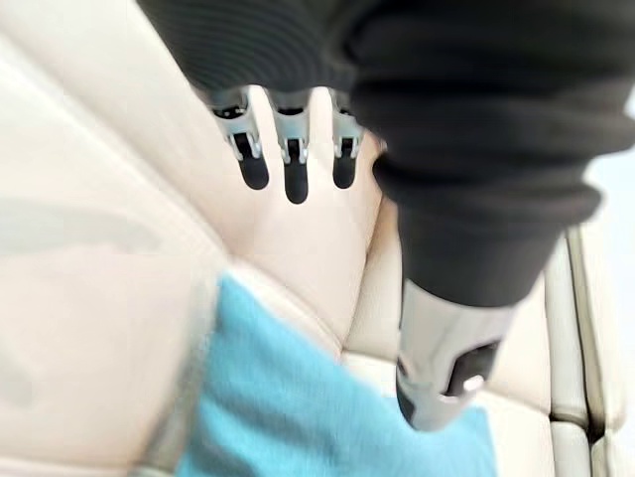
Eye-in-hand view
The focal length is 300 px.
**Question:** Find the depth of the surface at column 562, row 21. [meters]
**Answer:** About 0.041 meters.

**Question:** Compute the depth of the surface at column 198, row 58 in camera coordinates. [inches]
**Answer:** It's about 2.8 inches away.

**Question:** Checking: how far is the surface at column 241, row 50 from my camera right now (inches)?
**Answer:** It's roughly 2.6 inches from the lens.

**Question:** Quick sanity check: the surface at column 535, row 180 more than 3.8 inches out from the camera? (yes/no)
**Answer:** No

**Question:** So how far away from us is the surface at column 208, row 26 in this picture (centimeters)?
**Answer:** The depth is 6.2 centimeters.

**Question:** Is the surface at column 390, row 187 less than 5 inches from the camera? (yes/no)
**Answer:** Yes

